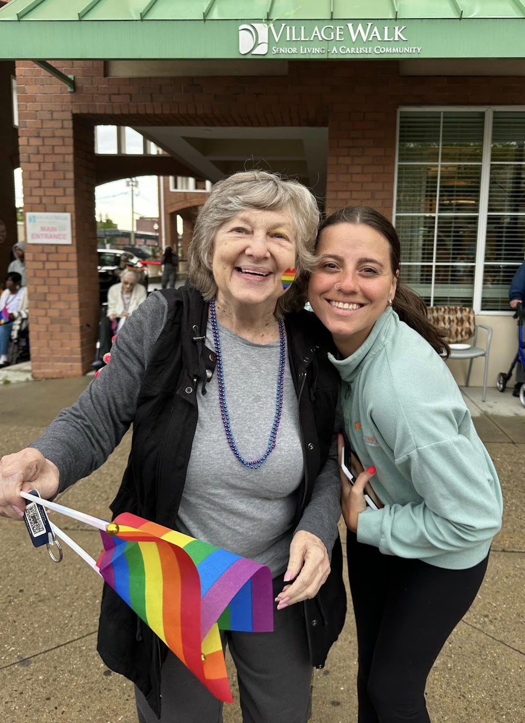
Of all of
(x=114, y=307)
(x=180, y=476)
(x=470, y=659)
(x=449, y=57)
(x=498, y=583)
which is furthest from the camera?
(x=114, y=307)

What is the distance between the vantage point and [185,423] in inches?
56.4

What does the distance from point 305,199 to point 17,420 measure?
15.2 feet

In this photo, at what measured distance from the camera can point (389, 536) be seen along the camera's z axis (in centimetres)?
153

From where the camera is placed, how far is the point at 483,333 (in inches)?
265

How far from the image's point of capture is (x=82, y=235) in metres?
6.98

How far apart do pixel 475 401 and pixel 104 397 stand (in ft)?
17.7

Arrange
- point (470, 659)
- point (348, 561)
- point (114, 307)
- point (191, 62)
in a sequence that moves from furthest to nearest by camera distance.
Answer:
point (114, 307)
point (191, 62)
point (470, 659)
point (348, 561)

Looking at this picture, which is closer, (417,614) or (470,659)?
(417,614)

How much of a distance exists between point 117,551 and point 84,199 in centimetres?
649

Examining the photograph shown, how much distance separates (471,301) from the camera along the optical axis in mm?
6789

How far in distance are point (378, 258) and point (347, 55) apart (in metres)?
3.70

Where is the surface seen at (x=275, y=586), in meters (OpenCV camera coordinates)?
(0.04, 0.63, 1.62)

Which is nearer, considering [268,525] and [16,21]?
[268,525]

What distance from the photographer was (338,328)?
1545 mm

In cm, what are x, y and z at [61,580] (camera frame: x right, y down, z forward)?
(-106, 115, 305)

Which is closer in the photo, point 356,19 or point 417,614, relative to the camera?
point 417,614

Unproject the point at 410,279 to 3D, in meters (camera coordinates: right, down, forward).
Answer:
(1.74, -0.97, 6.83)

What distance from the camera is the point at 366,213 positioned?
161 cm

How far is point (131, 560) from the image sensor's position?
128cm

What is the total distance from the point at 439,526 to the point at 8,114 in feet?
54.1

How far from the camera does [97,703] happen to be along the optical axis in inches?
89.4

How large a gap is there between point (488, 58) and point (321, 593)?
5123 millimetres
